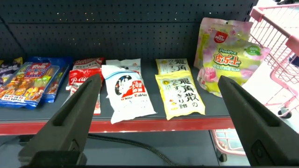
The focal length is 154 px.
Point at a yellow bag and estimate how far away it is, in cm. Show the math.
Location: (180, 93)
Edges: (162, 99), (196, 90)
Span in pixels = √((196 − 162)² + (99 − 90)²) = 35 px
Actual span ≈ 11.4 cm
Depth = focal length × actual span / span in pixels = 154 × 11.4 / 35 = 50.2 cm
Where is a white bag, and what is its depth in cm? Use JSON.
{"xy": [126, 91], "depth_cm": 46.2}
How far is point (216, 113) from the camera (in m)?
0.463
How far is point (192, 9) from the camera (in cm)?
49.0
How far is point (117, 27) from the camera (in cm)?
52.7
